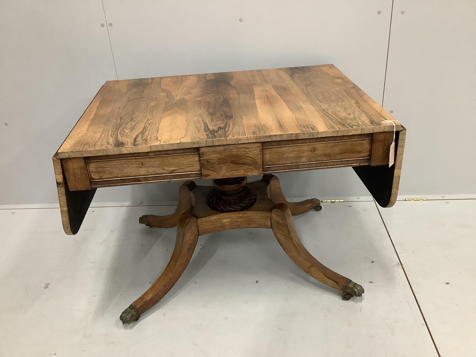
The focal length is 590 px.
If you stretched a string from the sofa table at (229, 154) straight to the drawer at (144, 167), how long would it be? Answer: Approximately 23.3 cm.
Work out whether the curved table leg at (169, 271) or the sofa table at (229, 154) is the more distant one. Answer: The curved table leg is further away.
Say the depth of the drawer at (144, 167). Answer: Close to 158.6 cm.
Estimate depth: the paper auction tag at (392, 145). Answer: 159.3 cm.
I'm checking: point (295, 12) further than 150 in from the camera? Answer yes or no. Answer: No
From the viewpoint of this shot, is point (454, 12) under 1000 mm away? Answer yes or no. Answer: No
